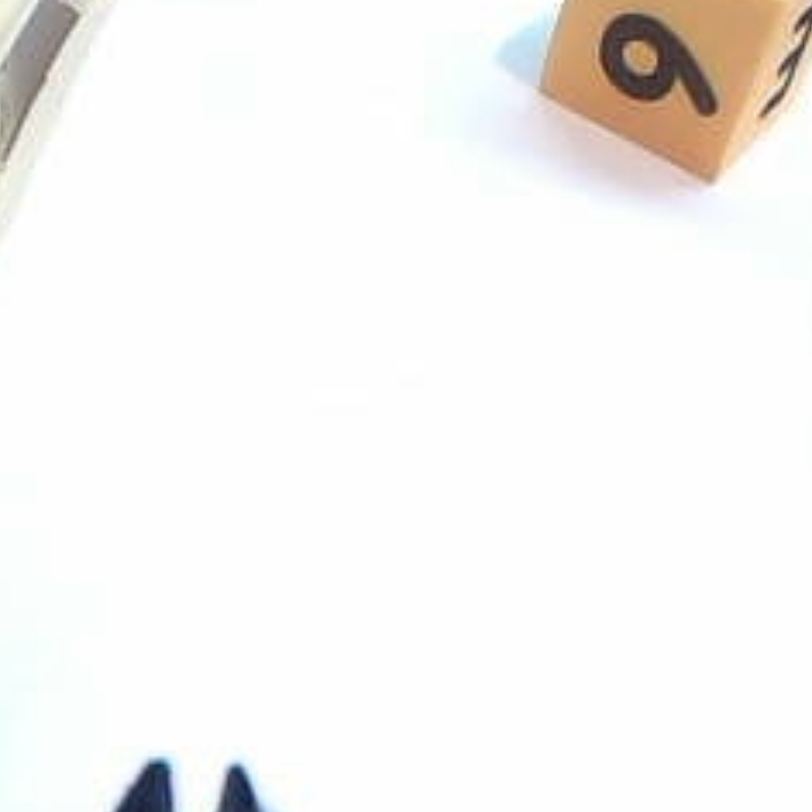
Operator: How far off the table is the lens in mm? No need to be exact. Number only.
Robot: 204
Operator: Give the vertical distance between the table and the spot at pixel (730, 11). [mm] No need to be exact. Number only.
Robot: 42
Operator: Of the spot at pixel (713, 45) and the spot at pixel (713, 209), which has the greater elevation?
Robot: spot at pixel (713, 45)
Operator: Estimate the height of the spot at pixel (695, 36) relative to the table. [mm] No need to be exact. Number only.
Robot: 32
